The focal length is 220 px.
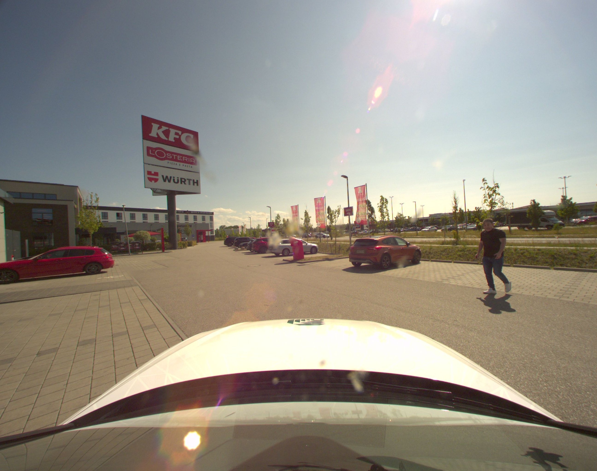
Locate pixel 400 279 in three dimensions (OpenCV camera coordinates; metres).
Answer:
(3.30, 1.50, 7.56)

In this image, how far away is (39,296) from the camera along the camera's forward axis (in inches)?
258

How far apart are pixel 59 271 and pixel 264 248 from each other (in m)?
14.4

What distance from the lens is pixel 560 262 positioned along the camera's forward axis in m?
12.8

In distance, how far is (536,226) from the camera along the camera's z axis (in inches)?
1445

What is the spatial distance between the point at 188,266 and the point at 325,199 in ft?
63.3

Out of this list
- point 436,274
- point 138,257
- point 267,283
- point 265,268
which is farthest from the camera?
point 138,257

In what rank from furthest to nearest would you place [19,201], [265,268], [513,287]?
[19,201] > [265,268] > [513,287]

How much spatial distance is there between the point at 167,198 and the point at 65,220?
11872mm

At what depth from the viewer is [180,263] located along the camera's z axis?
15.9 metres

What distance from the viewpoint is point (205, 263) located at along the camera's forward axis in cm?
1500

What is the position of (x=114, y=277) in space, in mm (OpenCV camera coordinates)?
(-8781, 1986, 10442)

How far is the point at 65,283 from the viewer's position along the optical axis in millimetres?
9092

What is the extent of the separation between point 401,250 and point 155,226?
74284mm

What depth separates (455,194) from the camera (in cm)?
2254

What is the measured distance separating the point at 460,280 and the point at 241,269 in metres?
9.22

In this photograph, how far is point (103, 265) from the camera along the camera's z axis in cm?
1169

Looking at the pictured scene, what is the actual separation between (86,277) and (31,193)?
101ft

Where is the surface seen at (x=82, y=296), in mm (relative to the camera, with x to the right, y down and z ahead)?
(-6608, 1850, 6706)

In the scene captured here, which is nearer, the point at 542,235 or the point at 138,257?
the point at 138,257

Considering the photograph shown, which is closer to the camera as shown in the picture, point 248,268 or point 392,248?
point 392,248

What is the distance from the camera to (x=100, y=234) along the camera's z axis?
3287 cm
